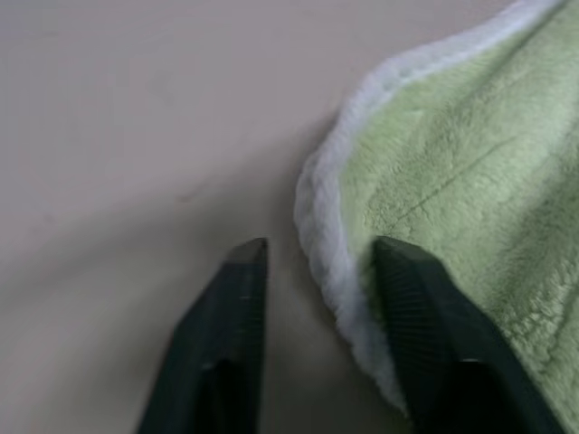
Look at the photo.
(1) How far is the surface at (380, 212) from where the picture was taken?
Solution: roughly 10.5 cm
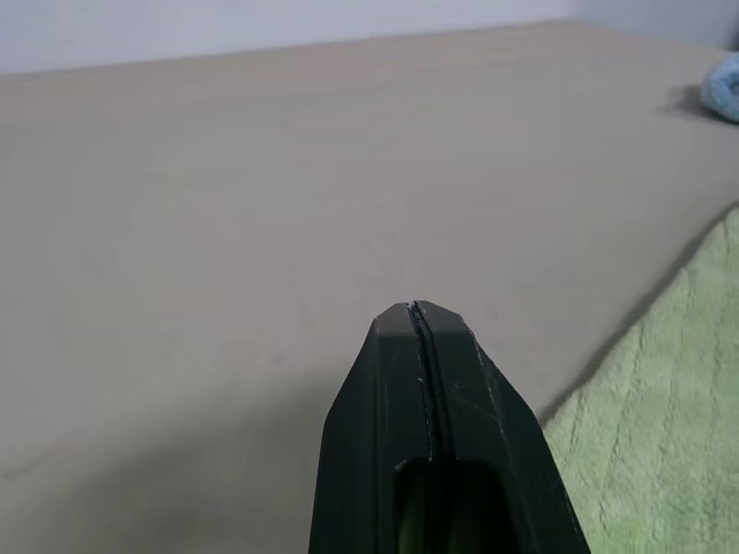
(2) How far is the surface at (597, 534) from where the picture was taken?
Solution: roughly 12.3 cm
